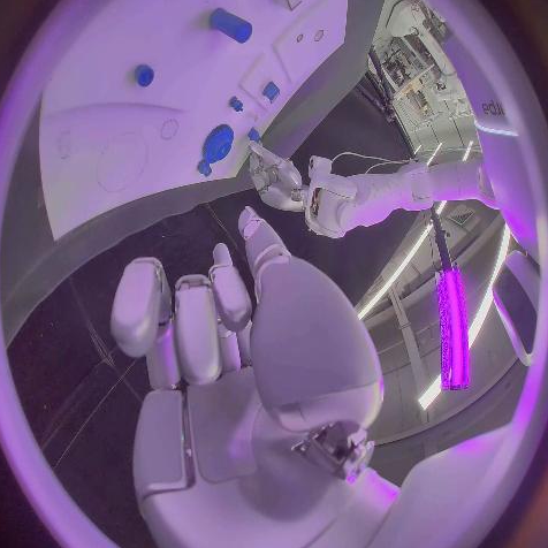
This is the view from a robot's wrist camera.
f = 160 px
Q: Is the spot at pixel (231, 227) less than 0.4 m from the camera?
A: No.
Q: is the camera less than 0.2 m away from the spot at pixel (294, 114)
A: No.
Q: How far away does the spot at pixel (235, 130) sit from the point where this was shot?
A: 0.236 m.
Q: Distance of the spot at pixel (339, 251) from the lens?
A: 1.182 m.
